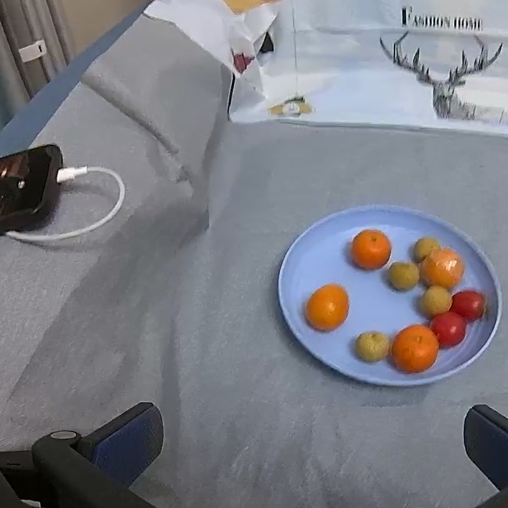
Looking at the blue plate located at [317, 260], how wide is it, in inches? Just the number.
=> 7.4
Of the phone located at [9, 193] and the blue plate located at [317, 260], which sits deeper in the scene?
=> blue plate
